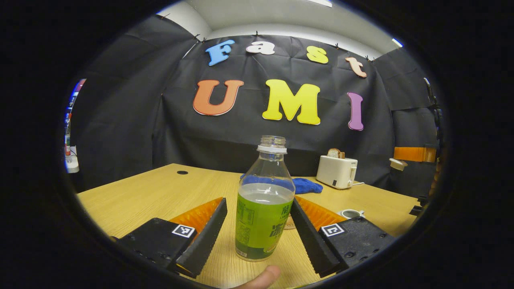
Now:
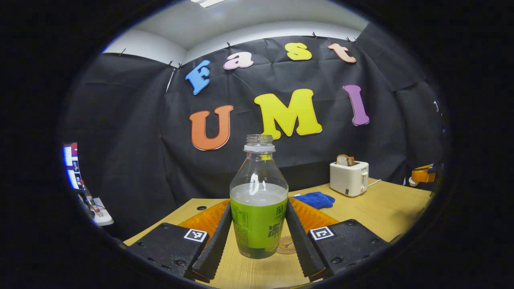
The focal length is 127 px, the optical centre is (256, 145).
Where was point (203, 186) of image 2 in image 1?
[188, 151]
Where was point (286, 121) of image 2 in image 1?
[290, 106]
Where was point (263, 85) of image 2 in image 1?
[277, 72]
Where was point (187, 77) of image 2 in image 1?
[207, 50]
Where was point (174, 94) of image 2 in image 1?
[189, 61]
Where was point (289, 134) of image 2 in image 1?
[289, 118]
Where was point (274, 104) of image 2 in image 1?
[283, 89]
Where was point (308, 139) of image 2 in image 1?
[305, 127]
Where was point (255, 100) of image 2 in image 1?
[267, 82]
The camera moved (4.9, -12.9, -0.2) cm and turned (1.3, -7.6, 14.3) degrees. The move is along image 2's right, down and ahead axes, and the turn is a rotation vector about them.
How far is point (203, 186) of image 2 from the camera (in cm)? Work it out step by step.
Match in image 1: (188, 151)
Lens distortion: too large to triangulate
Depth by eye ≈ 65.5 cm
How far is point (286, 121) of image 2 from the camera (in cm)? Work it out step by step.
Match in image 1: (290, 106)
Lens distortion: too large to triangulate
Depth by eye ≈ 62.1 cm
